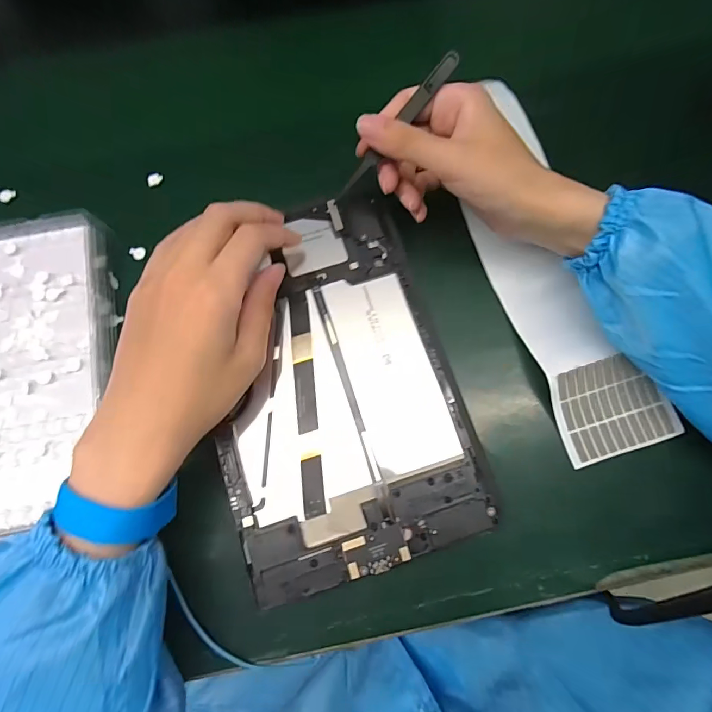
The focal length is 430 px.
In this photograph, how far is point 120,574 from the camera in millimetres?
211

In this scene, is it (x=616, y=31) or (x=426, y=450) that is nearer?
(x=426, y=450)

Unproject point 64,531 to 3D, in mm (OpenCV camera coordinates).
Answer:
(-141, 85, 209)

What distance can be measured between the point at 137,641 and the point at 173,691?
0.06 m

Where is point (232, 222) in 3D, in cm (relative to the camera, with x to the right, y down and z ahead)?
(-7.0, -7.6, 24.3)

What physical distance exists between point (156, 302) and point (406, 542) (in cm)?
19.3

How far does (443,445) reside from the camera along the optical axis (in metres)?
0.27

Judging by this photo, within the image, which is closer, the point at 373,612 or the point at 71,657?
the point at 71,657

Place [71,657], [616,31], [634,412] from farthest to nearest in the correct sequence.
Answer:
[616,31]
[634,412]
[71,657]

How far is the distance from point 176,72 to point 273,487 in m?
0.71

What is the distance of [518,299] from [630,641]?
21.4cm

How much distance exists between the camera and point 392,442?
0.885 ft

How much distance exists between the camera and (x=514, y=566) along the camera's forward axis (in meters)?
0.27

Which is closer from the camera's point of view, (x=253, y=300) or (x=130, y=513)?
(x=130, y=513)

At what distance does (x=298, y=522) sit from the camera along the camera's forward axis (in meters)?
0.26

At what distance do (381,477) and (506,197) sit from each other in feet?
0.61

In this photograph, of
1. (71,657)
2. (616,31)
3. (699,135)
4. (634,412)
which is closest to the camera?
(71,657)

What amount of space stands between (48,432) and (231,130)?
0.66m

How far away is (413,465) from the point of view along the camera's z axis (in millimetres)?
265

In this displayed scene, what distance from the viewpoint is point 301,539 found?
25.4cm

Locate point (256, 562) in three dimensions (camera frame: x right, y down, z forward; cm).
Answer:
(-5.8, 12.0, 25.0)

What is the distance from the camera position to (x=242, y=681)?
0.41m

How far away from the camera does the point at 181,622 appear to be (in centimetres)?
26.0
